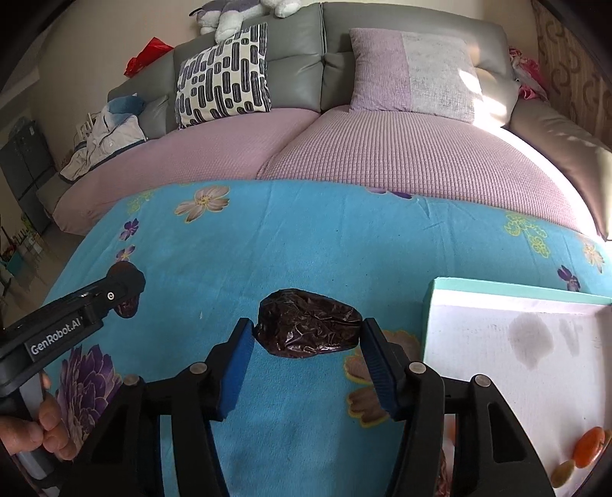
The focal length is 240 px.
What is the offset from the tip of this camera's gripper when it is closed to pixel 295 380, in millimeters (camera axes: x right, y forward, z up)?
(-7, 16, -44)

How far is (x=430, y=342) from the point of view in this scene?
0.471 ft

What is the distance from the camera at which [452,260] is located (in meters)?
0.186

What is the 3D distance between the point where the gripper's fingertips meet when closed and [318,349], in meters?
0.024

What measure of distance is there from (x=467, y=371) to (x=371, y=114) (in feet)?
1.871

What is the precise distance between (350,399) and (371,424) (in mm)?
23

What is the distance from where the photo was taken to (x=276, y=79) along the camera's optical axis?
2.098 feet

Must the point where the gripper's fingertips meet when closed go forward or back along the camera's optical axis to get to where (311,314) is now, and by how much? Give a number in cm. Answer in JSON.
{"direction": "back", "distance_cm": 1.9}

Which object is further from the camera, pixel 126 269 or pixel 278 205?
pixel 278 205

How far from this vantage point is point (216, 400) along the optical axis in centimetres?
6.1

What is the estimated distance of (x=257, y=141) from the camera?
0.476 metres

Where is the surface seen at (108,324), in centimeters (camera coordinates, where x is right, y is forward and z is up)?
(-22.0, 18.7, -6.9)

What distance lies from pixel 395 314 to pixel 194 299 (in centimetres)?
17.4

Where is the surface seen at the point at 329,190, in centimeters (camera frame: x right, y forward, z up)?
(2.9, 27.3, 8.8)

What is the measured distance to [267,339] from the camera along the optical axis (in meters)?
0.108

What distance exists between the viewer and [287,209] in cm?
26.0

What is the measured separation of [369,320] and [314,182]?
0.230 metres

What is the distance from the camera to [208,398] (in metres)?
0.062

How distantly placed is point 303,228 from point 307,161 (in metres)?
0.176

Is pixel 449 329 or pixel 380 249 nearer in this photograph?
pixel 449 329

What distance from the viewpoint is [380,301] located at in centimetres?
17.5

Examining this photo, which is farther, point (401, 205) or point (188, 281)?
point (401, 205)

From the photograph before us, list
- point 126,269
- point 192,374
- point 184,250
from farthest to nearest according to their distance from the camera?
point 184,250
point 126,269
point 192,374

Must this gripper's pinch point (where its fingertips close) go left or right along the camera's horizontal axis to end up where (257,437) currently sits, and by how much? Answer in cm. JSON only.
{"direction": "left", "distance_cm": 3.2}

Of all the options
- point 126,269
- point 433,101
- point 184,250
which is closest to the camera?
point 126,269

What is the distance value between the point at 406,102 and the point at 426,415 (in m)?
0.651

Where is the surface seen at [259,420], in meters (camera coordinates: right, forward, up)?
(-0.030, 0.128, -0.104)
